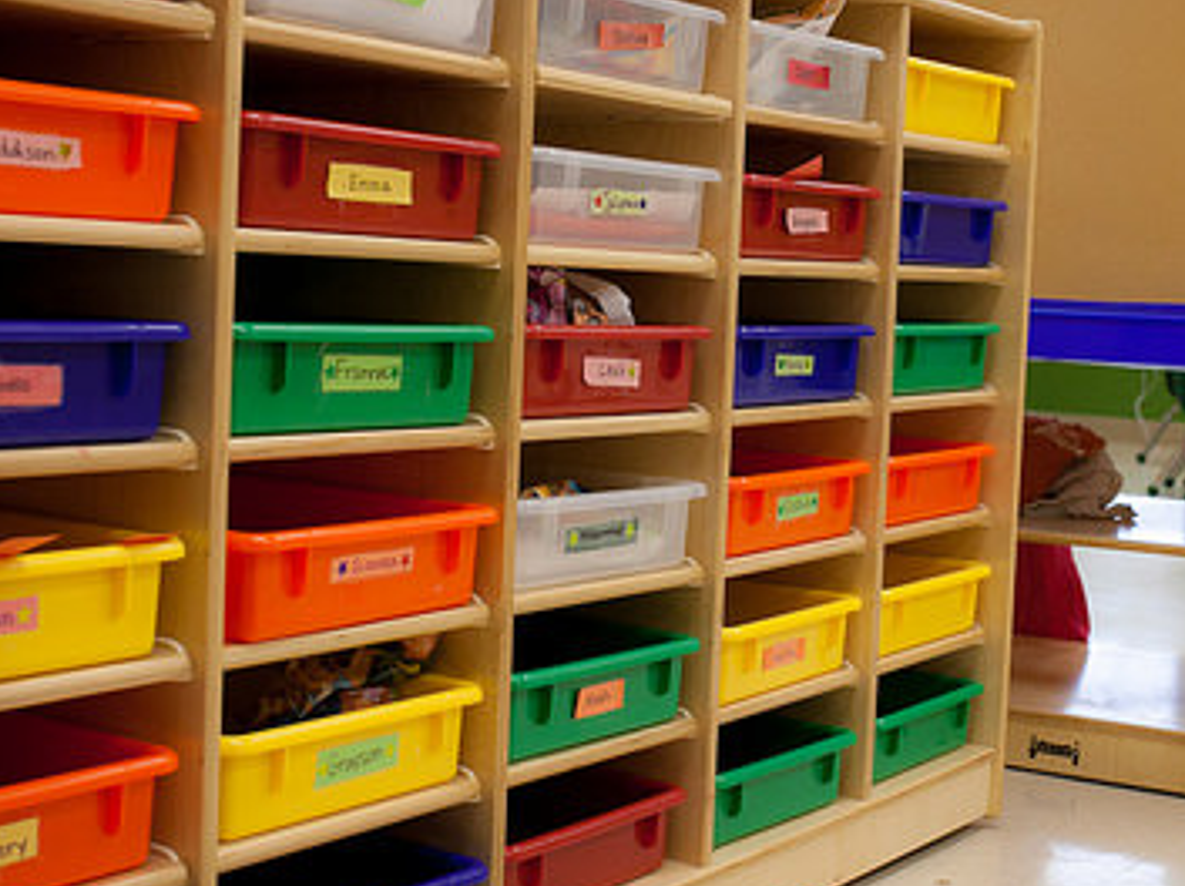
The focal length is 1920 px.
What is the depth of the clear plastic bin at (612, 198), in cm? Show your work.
Edges: (530, 193), (702, 215)
Real size ≈ 24.2 cm
Apparent size = √((702 - 530)² + (215 - 193)²) = 173 px
Distance from the camera = focal length · real size / apparent size = 1920 · 24.2 / 173 = 268.6 cm
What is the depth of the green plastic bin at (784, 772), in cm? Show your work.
Edges: (714, 780), (841, 780)
Real size ≈ 20.8 cm
Apparent size = 841 - 714 = 127 px
Distance from the camera = focal length · real size / apparent size = 1920 · 20.8 / 127 = 314.5 cm
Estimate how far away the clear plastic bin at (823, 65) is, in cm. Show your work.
Edges: (748, 35), (882, 61)
Real size ≈ 21.7 cm
Apparent size = √((882 - 748)² + (61 - 35)²) = 136 px
Distance from the camera = focal length · real size / apparent size = 1920 · 21.7 / 136 = 306.4 cm
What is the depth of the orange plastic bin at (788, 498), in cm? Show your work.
Edges: (726, 506), (857, 506)
Real size ≈ 21.1 cm
Apparent size = 857 - 726 = 131 px
Distance from the camera = focal length · real size / apparent size = 1920 · 21.1 / 131 = 309.3 cm
